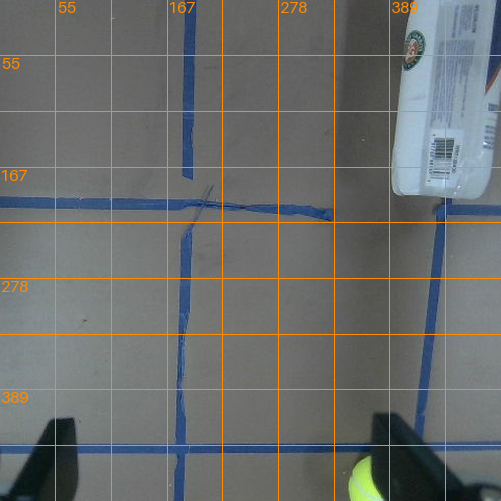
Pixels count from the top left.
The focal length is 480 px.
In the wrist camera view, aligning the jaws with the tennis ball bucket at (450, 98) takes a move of 19 cm to the right and 15 cm up.
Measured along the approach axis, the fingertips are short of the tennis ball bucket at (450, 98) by 23 cm.
